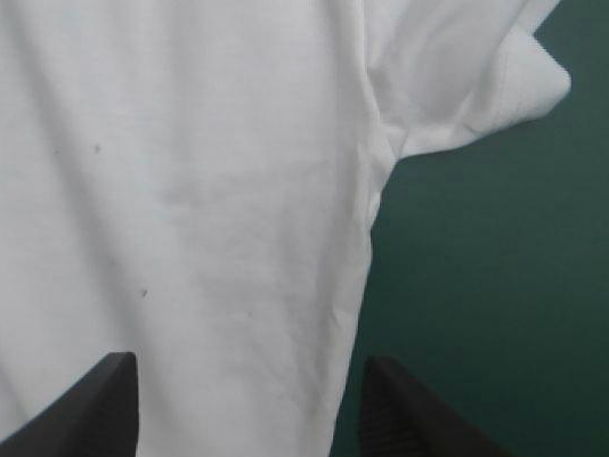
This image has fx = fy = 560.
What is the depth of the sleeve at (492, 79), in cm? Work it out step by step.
True span ≈ 7.0 cm
Edge pixels: (370, 79), (569, 79)
Span in pixels = 569 - 370 = 199 px
Depth = focal length * true span / span in pixels = 560 * 7.0 / 199 = 19.7 cm
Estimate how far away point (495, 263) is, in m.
0.209
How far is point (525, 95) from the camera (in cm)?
19.8
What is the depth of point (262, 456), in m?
0.222
